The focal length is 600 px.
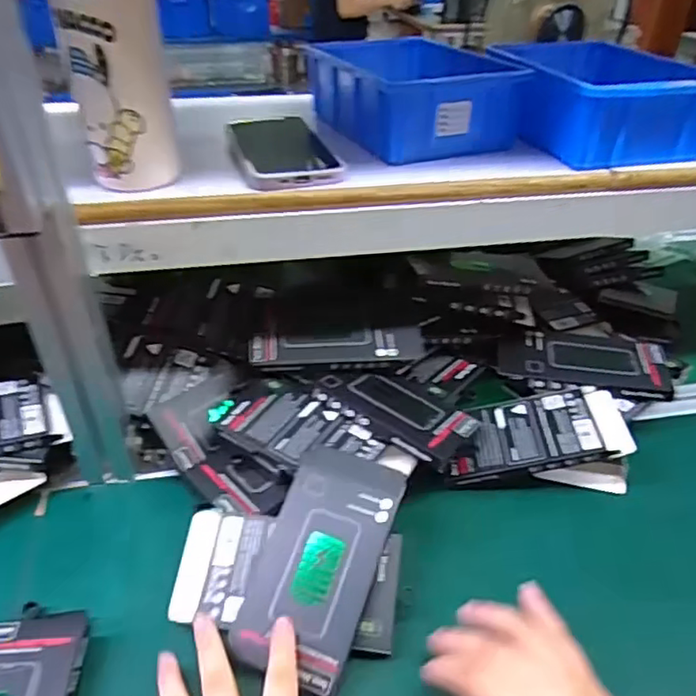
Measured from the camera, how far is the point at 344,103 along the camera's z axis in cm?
53.9

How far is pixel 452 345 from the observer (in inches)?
24.18

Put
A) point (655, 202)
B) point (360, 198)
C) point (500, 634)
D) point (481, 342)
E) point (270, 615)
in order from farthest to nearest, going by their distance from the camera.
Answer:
point (655, 202) → point (481, 342) → point (360, 198) → point (270, 615) → point (500, 634)

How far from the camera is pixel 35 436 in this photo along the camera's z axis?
48.6 cm

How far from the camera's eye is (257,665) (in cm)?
37.7

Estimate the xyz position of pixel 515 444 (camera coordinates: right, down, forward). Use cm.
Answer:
(14.2, 8.2, 51.3)

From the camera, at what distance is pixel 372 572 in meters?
0.410

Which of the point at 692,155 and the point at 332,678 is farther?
the point at 692,155

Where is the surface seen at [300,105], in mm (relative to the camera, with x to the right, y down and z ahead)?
(-49, -249, 621)

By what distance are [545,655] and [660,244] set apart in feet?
2.235

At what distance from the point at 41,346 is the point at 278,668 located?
0.271 meters

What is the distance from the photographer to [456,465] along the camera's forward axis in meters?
0.514

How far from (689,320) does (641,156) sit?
0.932m

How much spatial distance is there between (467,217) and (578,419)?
3.101ft

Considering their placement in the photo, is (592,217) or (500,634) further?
(592,217)

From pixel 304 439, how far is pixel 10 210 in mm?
263

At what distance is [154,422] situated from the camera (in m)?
0.508

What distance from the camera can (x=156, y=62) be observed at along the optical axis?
421 millimetres

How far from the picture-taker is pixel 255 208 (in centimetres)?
44.4

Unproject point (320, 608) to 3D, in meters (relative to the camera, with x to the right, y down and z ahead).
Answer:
(-0.018, 0.170, 0.395)

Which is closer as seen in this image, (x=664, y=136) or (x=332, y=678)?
(x=332, y=678)

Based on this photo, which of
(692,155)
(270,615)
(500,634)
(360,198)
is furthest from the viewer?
(692,155)
